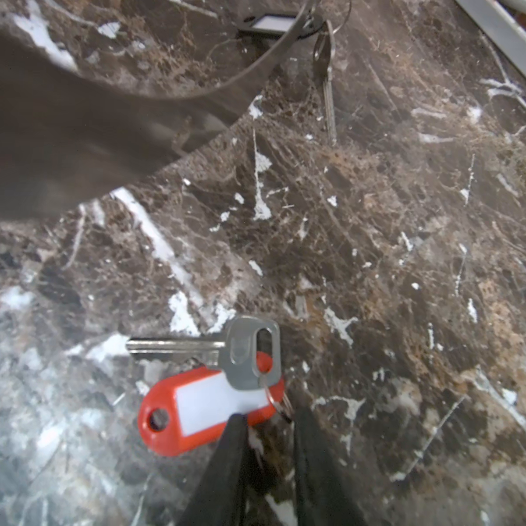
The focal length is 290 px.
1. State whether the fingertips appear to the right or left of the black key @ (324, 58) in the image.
left
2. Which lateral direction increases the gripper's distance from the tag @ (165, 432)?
right
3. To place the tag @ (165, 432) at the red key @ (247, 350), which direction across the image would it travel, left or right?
right
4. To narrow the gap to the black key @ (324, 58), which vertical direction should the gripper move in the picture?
up
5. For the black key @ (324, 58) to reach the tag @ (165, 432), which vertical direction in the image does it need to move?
down
